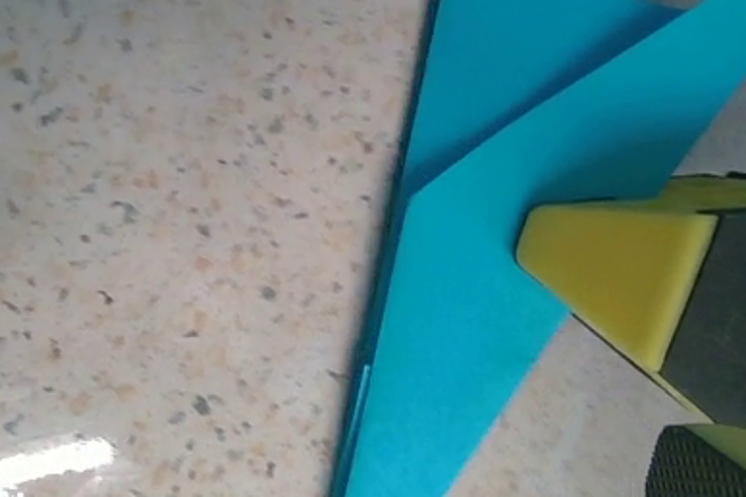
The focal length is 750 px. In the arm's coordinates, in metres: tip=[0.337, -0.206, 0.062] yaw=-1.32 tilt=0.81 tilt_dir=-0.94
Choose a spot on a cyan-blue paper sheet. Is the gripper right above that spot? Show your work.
Cyan-blue paper sheet: pixel (563, 93)
Going straight down, the gripper lands at: (82, 335)
Gap right in the picture ≈ 0.114 m
Gap up in the picture ≈ 0.037 m
Picture right, in the arm's axes = (cos(yaw), sin(yaw)) = (cos(-1.32), sin(-1.32)) = (0.248, -0.969)
Picture up, in the arm's axes = (-sin(yaw), cos(yaw)) = (0.969, 0.248)
Move = gap right × picture right + gap up × picture up = 0.114 × (0.248, -0.969) + 0.037 × (0.969, 0.248) = (0.064, -0.101) m
Goal = tip + move = (0.337, -0.206) + (0.064, -0.101) = (0.401, -0.307) m
Distance to move = √(0.064² + (-0.101)²) = 0.120 m
Lined up (within 0.02 m)? 0.120 ≥ 0.02, so no
